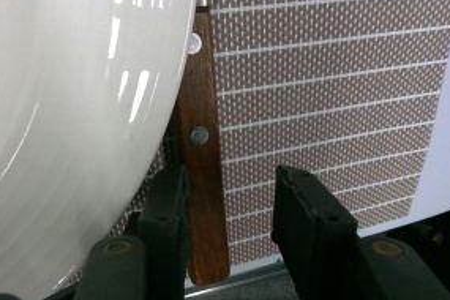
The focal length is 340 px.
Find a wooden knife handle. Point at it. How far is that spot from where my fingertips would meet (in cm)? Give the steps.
Where the fingertips would meet: pixel (228, 193), depth ≈ 11.2 cm
Wooden knife handle: pixel (204, 180), depth ≈ 9.7 cm
Forward = object depth - fingertip depth = 9.7 - 11.2 = -1.5 cm
Right of the fingertips ≈ -0.8 cm
Down from the fingertips ≈ -0.4 cm
Distance = √(forward² + right² + down²) = √((-1.5)² + (-0.8)² + (-0.4)²) = 1.7 cm
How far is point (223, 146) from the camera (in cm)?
12.4
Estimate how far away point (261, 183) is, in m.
0.14
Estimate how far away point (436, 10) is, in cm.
12.5
